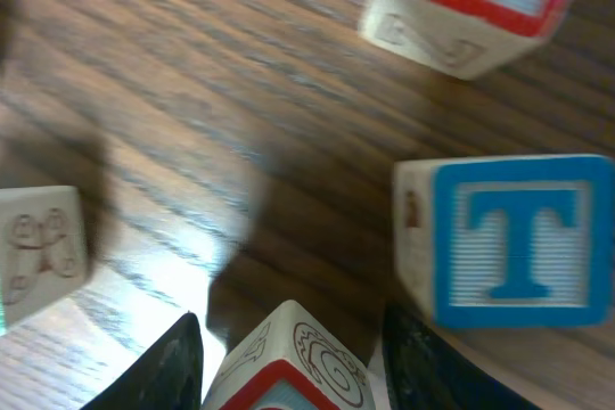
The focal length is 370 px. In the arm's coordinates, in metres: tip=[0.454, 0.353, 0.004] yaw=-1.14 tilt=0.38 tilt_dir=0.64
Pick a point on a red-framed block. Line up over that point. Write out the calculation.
Red-framed block: pixel (285, 367)
Going straight down, the gripper lands at: (280, 338)
Error right in the image ≈ 0.003 m
Error up in the image ≈ 0.005 m (measured in the arm's xy plane; from this camera angle, the point appears below the landing spot)
Image right, in the arm's axes = (cos(yaw), sin(yaw)) = (cos(-1.14), sin(-1.14)) = (0.418, -0.909)
Image up, in the arm's axes = (-sin(yaw), cos(yaw)) = (0.909, 0.418)
Move = error right · image right + error up · image up = 0.003 · (0.418, -0.909) + 0.005 · (0.909, 0.418) = (0.006, -0.001) m
New position = tip + move = (0.454, 0.353) + (0.006, -0.001) = (0.460, 0.352) m
Length of the move = √(0.006² + (-0.001)²) = 0.006 m
Lined up already (within 0.02 m)? 0.006 < 0.02, so yes
